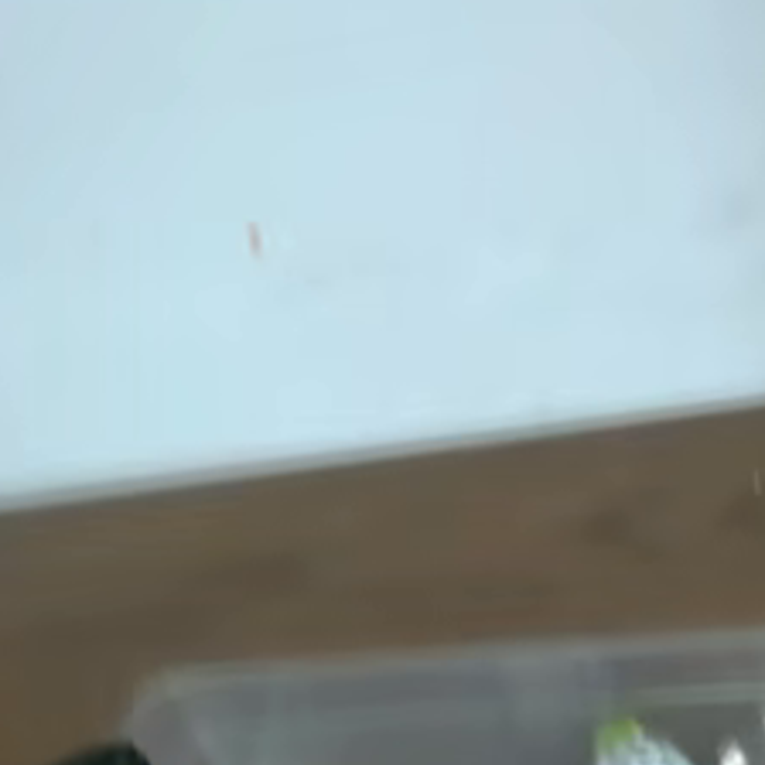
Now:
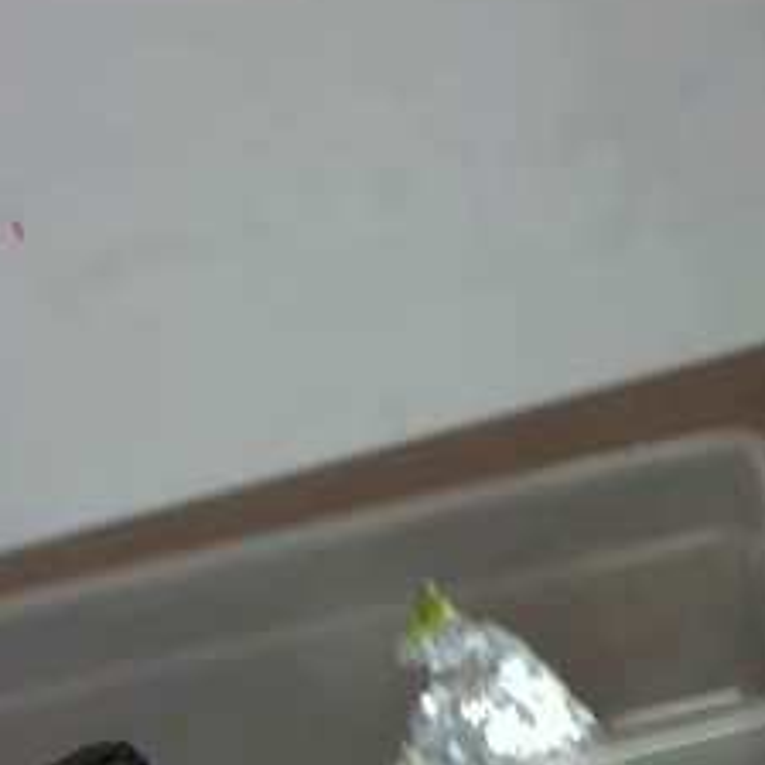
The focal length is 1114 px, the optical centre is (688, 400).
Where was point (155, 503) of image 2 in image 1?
[341, 454]
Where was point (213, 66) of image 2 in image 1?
[437, 126]
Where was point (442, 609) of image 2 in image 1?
[633, 731]
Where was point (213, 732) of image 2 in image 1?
[441, 753]
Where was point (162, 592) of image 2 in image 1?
[421, 670]
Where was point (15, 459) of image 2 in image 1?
[232, 411]
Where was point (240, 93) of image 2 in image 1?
[457, 150]
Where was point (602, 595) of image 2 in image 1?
[741, 711]
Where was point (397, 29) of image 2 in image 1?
[601, 110]
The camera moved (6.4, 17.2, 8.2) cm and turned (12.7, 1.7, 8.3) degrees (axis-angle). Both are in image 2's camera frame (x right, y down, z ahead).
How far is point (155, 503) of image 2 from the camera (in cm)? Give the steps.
Match in image 1: (341, 454)
Lens distortion: small
Corrected for the turn = (341, 454) rotated by (-12.7, -1.7, -8.3) degrees = (320, 765)
Parallax in y = 765 - 503 = 262 px
Pixels from centre = 765 - 400 = 365 px
Depth = (focal length * move down - pixels from centre * move ahead) / parallax = (1114 * 17.2 - 365 * 8.2) / 262 = (19160.8 - 2993) / 262 = 16167.8 / 262 = 61.7 cm
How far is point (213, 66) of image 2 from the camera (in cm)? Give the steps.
Match in image 1: (437, 126)
Lens distortion: small
Corrected for the turn = (437, 126) rotated by (-12.7, -1.7, -8.3) degrees = (390, 417)
Parallax in y = 417 - 66 = 351 px
Pixels from centre = 417 - 400 = 17 px
Depth = (focal length * move down - pixels from centre * move ahead) / parallax = (1114 * 17.2 - 17 * 8.2) / 351 = (19160.8 - 139.4) / 351 = 19021.4 / 351 = 54.2 cm
